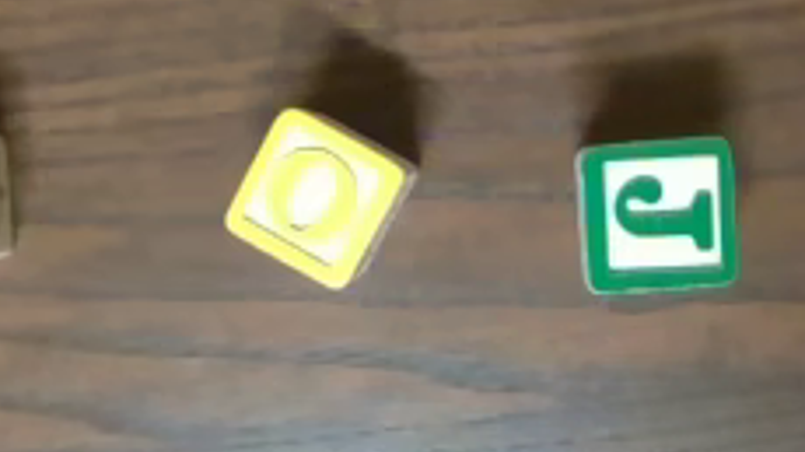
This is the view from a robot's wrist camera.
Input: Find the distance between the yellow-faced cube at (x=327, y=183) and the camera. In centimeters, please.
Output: 23.9 centimeters
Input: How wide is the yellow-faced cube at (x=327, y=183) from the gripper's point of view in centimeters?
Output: 3.1 centimeters
